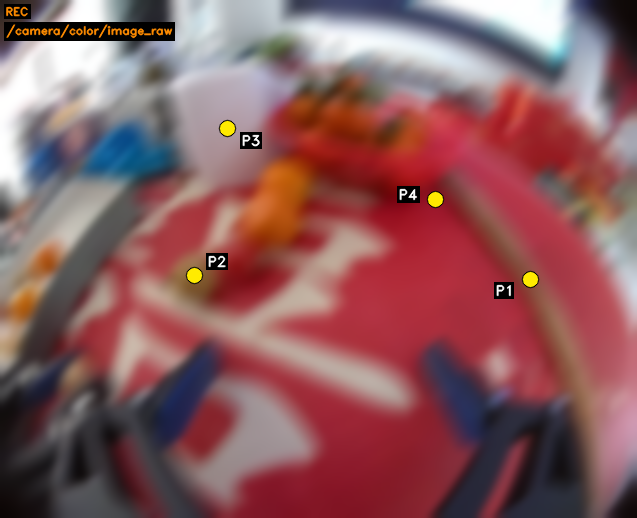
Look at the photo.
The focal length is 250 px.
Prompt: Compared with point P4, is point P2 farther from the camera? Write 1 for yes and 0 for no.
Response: 0

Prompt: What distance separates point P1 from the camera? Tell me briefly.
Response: Close to 128 millimetres.

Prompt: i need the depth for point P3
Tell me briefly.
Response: About 144 millimetres from the camera.

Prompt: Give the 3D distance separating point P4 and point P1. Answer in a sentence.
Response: They're about 102 millimetres apart.

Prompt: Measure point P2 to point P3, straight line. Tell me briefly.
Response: Close to 108 millimetres.

